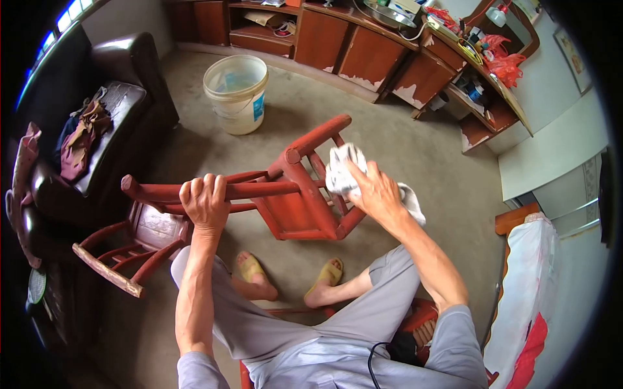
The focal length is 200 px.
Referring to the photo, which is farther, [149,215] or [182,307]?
[149,215]

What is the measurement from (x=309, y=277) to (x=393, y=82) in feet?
3.98

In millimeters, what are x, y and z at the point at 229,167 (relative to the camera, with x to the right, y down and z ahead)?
(-398, -142, 928)

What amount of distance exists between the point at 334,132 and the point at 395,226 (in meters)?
0.33

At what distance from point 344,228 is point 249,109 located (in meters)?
0.68

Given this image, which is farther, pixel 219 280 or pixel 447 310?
pixel 219 280

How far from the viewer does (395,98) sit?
3.922 ft

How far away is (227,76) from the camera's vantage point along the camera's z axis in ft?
2.73

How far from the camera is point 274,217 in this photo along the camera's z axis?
71.9cm

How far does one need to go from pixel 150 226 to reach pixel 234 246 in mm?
393

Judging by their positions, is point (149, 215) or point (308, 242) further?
point (308, 242)

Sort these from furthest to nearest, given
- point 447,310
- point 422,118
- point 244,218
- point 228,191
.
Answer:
point 422,118, point 244,218, point 228,191, point 447,310

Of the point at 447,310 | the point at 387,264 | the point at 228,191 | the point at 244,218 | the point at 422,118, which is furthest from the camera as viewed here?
the point at 422,118

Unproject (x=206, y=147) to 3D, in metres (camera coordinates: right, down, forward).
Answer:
(-0.536, -0.256, 0.919)

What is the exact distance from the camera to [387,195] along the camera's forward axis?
0.38 m

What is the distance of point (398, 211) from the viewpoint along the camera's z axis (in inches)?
14.63

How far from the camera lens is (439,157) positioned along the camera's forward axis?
1.22m

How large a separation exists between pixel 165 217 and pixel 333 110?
1.04 metres

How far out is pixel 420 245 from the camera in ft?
1.12

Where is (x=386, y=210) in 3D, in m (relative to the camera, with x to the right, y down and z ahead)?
(0.153, 0.027, 0.377)

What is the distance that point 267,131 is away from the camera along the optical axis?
3.350ft

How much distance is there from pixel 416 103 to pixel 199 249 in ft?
4.52

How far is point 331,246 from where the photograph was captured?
34.33 inches
